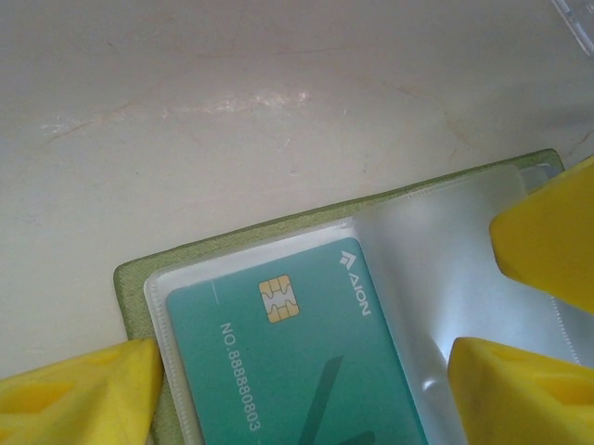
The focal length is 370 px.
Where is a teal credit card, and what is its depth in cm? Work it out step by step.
Position in the image: (290, 357)
Endpoints: (193, 399), (390, 339)
Size in the image = sqrt((390 - 193)^2 + (399 - 339)^2) = 206 px
Physical size ≈ 5.2 cm
Depth = focal length * physical size / size in the image = 370 * 5.2 / 206 = 9.3 cm
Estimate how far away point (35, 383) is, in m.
0.071
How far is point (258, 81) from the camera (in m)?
0.118
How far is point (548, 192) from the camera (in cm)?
7.3
